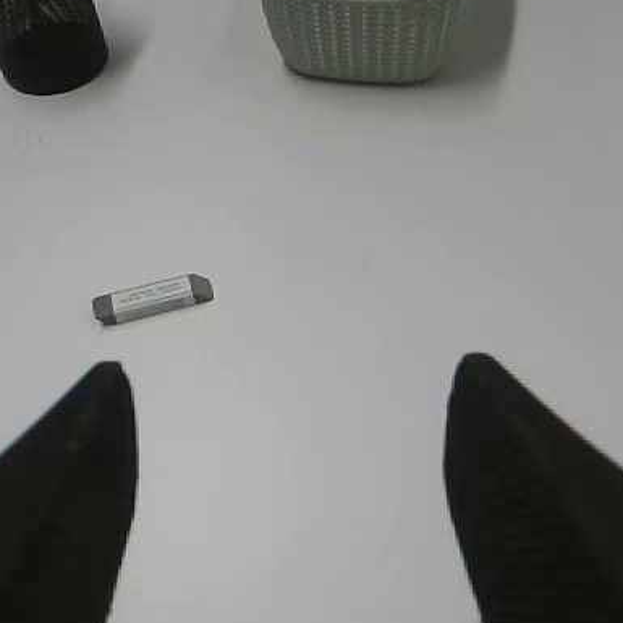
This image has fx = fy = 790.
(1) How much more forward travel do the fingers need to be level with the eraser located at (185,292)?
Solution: About 28.8 cm.
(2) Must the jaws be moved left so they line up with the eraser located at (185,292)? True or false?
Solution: True.
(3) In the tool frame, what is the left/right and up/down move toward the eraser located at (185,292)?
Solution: Left by 5.4 cm, down by 12.4 cm.
